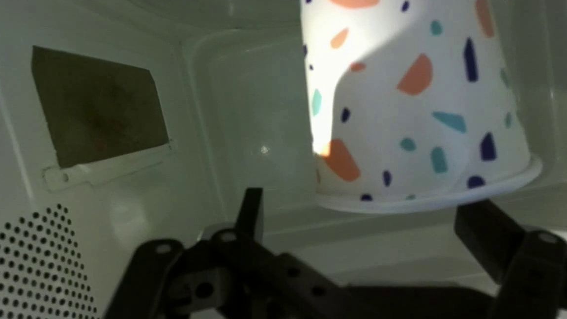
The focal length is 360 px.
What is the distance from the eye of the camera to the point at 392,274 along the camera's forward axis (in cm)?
25.8

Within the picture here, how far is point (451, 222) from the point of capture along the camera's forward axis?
283 millimetres

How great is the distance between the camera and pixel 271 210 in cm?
36.0

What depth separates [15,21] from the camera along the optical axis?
0.143 metres

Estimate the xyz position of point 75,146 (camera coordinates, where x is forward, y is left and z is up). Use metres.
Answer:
(0.162, 0.092, 0.006)

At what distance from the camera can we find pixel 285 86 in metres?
0.346

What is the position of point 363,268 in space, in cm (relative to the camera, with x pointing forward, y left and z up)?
(27.0, -6.0, -8.2)

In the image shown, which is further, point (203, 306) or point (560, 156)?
point (560, 156)

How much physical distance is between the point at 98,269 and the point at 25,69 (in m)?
0.088

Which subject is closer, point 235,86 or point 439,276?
point 439,276

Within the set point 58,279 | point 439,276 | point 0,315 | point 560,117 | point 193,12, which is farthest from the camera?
point 560,117

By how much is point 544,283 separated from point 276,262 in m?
0.065

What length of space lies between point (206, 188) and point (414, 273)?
0.178m

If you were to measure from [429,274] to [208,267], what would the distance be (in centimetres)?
19.3

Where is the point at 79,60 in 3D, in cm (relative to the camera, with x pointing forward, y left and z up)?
(17.6, 9.9, 4.8)

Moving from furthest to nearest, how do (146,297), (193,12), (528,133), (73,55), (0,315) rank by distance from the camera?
(528,133)
(193,12)
(73,55)
(0,315)
(146,297)

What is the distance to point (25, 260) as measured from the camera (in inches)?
5.03

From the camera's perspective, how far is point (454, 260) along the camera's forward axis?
0.835 ft

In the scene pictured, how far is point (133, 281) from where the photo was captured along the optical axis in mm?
93

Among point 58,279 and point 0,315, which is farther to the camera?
point 58,279

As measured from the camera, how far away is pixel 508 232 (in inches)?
4.82

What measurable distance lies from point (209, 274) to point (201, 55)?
0.257 m

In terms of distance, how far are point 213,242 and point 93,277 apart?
0.261 feet
